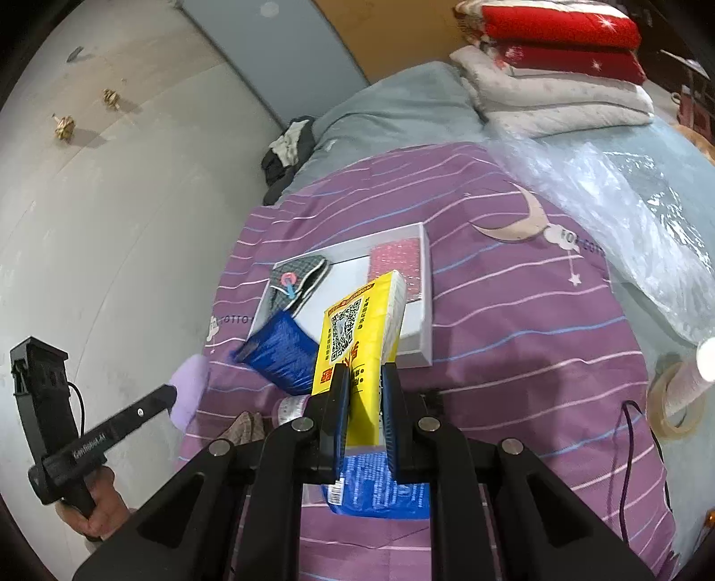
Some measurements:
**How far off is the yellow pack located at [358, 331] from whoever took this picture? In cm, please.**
Roughly 13.6 centimeters

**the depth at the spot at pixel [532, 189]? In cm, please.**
Roughly 32.0 centimeters

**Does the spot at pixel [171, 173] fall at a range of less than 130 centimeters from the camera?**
Yes

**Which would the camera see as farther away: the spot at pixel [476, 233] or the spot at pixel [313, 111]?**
The spot at pixel [313, 111]

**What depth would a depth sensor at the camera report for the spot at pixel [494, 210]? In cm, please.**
Roughly 31.7 centimeters

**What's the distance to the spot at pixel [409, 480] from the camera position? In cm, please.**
Roughly 6.4 centimeters

